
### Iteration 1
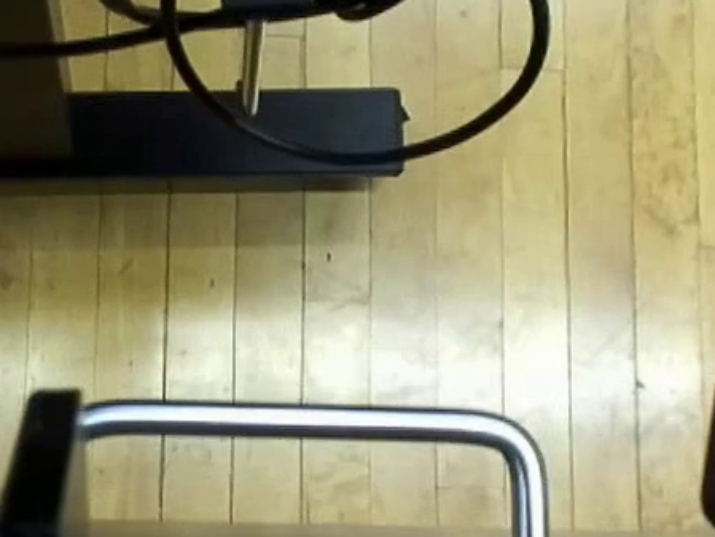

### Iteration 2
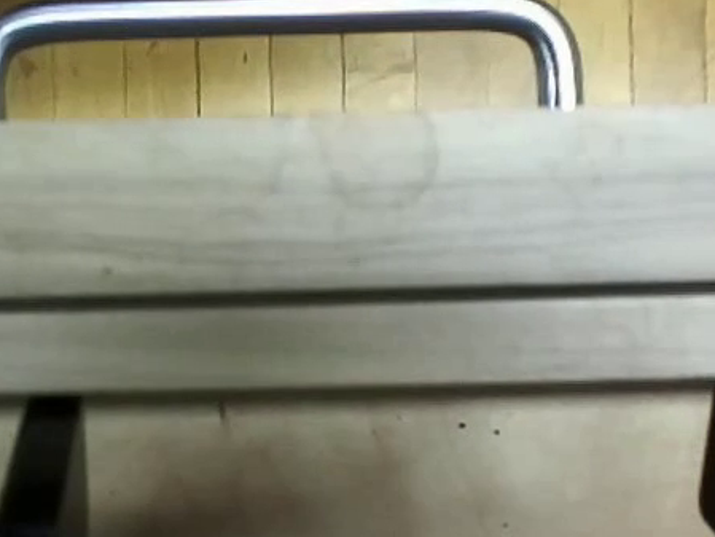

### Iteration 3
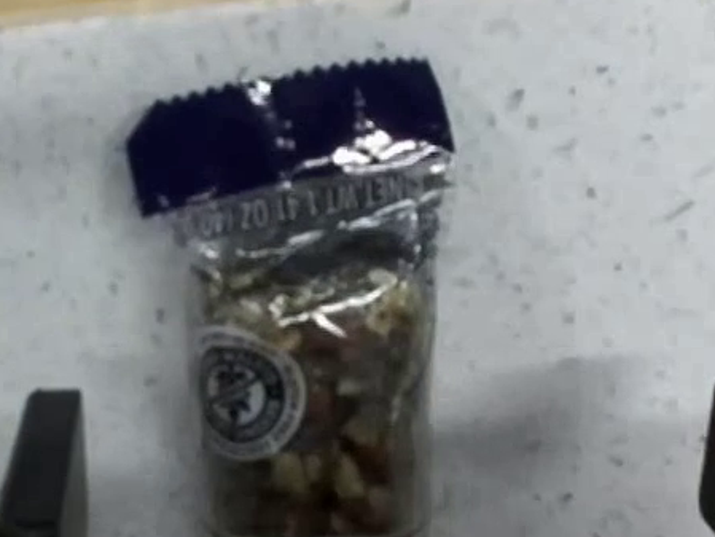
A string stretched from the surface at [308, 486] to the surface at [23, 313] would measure 5.1 cm.
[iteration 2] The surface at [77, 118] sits 91.5 cm from the camera.
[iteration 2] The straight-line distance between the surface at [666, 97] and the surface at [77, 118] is 47.1 cm.
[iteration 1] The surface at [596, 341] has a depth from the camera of 104.1 cm.
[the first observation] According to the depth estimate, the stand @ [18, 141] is 82.9 cm from the camera.
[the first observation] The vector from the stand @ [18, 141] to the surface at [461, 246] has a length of 39.8 cm.
